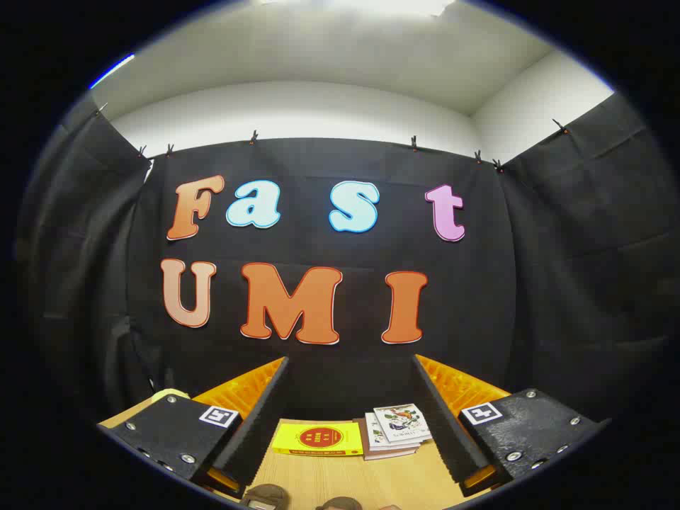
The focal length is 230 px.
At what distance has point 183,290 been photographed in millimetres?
807

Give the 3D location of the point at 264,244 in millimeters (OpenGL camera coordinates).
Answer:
(-282, 49, -836)

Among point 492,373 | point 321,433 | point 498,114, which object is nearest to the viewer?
point 321,433

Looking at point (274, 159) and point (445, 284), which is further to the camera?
point (274, 159)

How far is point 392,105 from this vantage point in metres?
1.470

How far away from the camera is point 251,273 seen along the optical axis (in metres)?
0.805

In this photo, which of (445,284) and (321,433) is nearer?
(321,433)

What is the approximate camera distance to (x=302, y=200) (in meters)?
0.877

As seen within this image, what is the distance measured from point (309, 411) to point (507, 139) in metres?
2.334

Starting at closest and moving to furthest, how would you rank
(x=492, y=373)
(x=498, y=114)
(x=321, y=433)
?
(x=321, y=433) < (x=492, y=373) < (x=498, y=114)

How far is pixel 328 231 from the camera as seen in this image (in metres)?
0.842

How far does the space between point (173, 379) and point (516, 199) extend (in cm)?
197.8

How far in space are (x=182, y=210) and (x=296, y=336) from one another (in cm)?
82.1

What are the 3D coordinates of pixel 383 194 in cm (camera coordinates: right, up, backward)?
(17.0, 27.7, -88.4)

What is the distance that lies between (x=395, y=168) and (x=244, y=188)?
658 mm

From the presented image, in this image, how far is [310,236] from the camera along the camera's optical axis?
0.839 meters

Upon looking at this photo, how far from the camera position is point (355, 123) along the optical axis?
1.384 meters

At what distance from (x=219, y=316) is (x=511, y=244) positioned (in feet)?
4.241

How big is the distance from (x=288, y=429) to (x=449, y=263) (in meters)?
0.885

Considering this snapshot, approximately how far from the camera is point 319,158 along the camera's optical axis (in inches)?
36.74

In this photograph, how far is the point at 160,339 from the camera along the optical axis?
769mm

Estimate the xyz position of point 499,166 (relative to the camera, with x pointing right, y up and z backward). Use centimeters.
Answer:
(88.9, 59.6, -100.1)

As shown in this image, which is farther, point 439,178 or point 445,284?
point 439,178
